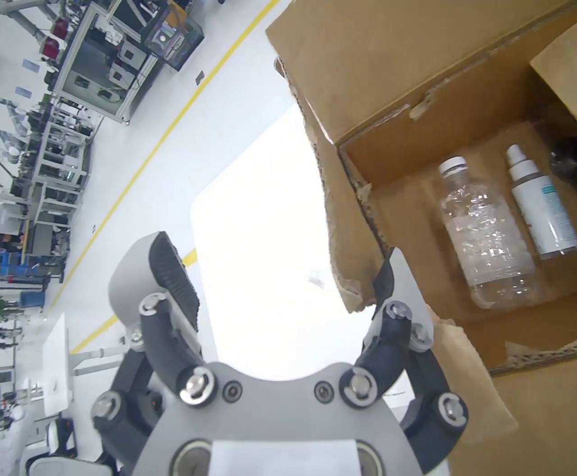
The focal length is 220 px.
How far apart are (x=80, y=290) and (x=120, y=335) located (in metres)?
1.738

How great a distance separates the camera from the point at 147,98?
2.574 m

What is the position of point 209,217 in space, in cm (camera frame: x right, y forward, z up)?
(-20.1, 60.6, 6.5)

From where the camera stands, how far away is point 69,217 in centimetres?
403.6

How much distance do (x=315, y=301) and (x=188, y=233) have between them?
1.539m

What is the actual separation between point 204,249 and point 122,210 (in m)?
2.602

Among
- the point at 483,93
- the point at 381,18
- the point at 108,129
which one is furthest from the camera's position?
the point at 108,129

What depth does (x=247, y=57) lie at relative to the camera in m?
1.597

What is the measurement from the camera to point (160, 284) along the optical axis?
8.8cm

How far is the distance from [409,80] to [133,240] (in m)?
2.675

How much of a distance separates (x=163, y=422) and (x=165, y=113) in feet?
9.307

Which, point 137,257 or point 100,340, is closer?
point 137,257

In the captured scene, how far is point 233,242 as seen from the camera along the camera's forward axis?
535 millimetres

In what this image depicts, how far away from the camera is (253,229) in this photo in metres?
0.504

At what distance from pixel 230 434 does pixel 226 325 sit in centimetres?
50.4

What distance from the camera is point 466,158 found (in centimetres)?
28.5

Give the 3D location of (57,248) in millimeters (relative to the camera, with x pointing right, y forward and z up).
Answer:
(-4327, 3894, -163)

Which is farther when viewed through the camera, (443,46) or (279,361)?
(279,361)

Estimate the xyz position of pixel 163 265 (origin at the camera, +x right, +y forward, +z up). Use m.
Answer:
(-0.054, 0.098, -0.012)

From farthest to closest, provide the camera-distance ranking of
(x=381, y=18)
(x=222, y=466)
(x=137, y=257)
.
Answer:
(x=381, y=18)
(x=137, y=257)
(x=222, y=466)

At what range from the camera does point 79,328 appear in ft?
9.881

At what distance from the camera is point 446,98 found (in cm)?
20.4

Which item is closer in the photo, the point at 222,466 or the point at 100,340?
the point at 222,466
